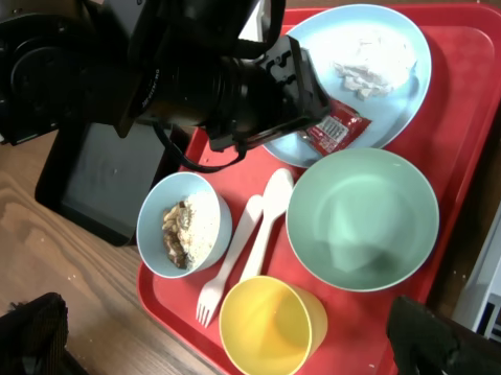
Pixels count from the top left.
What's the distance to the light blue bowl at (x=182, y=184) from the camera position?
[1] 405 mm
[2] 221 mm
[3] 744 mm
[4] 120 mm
1
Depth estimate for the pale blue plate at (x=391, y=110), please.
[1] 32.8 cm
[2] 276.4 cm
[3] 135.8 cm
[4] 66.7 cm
1
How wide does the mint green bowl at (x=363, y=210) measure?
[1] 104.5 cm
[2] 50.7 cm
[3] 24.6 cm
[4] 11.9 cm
4
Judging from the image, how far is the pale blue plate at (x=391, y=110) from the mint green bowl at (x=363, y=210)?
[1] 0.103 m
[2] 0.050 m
1
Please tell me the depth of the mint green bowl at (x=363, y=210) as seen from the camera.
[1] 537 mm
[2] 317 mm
2
